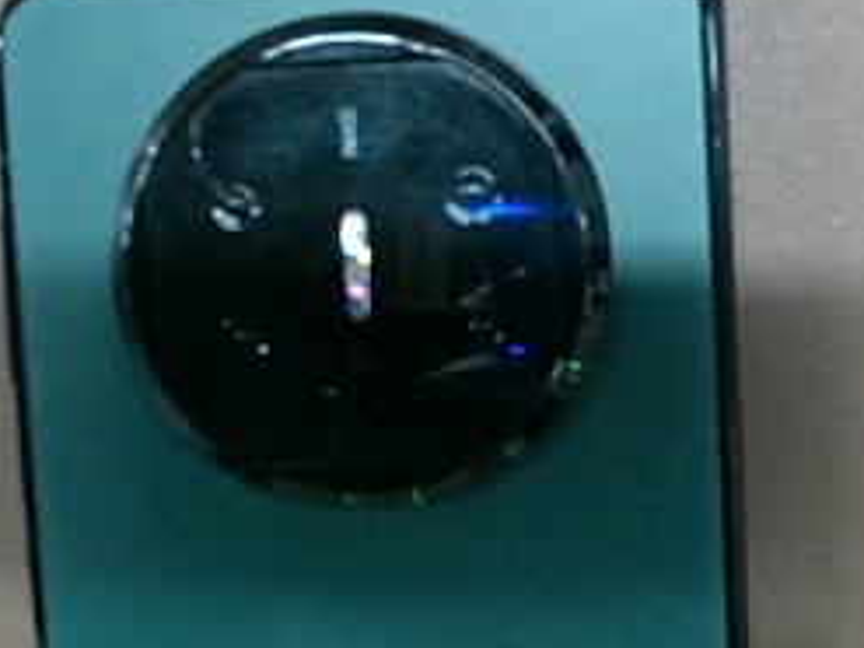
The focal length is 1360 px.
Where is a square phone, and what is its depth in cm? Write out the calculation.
Location: (365, 236)
Endpoints: (34, 519), (737, 490)
Apparent span = √((737 - 34)² + (519 - 490)²) = 704 px
True span ≈ 6.7 cm
Distance = focal length · true span / apparent span = 1360 · 6.7 / 704 = 12.9 cm
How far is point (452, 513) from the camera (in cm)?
12.8
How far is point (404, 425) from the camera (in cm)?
12.5
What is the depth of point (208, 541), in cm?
12.9
